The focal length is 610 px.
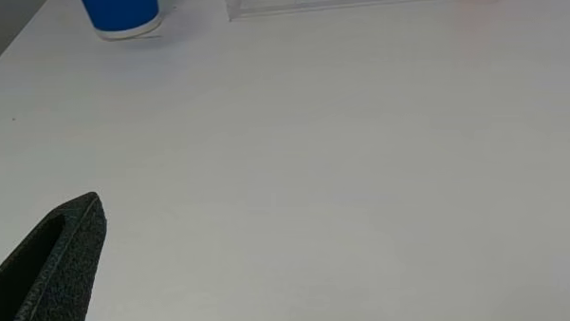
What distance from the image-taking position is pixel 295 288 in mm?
281

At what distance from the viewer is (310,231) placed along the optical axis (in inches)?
12.27

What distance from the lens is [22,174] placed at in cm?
38.9

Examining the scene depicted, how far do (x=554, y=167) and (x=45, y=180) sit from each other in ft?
0.972

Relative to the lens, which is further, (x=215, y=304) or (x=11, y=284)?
(x=215, y=304)

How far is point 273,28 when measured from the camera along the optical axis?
524mm

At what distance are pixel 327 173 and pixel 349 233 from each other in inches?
2.07

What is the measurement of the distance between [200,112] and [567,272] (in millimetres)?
253

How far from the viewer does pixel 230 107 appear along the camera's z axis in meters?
0.422

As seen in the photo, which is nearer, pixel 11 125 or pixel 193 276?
pixel 193 276

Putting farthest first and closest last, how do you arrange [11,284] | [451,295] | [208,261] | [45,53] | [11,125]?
[45,53] > [11,125] > [208,261] > [451,295] > [11,284]

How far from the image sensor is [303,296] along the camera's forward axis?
276mm

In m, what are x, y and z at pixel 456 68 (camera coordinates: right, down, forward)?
(0.120, -0.062, 0.430)

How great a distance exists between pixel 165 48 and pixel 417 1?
0.710 feet

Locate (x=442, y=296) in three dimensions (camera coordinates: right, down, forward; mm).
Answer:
(70, 61, 265)

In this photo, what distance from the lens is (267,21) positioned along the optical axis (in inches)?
21.18

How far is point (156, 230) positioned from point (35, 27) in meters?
0.353

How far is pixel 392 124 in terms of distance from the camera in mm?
383

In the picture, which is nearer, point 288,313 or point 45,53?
point 288,313

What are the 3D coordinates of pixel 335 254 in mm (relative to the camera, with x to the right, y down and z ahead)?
(25, 46, 295)

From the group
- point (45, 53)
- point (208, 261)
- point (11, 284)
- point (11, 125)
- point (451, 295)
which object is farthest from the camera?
point (45, 53)

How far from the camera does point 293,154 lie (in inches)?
14.49

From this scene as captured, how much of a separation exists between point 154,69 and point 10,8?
16.89 inches
